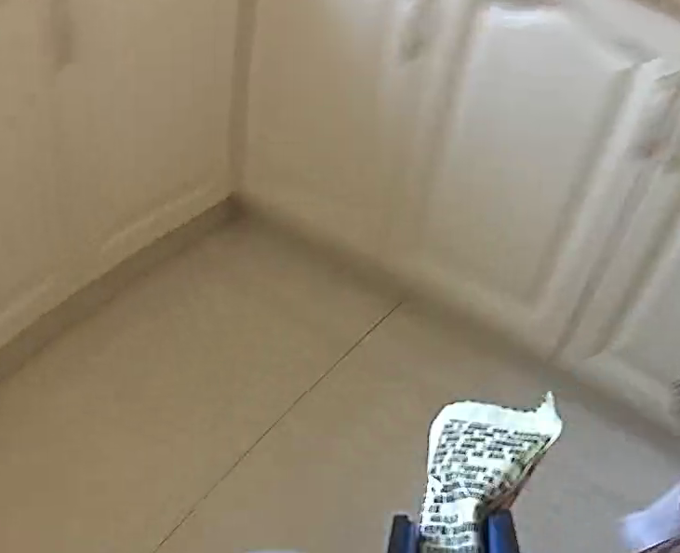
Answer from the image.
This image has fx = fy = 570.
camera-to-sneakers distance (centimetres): not in view
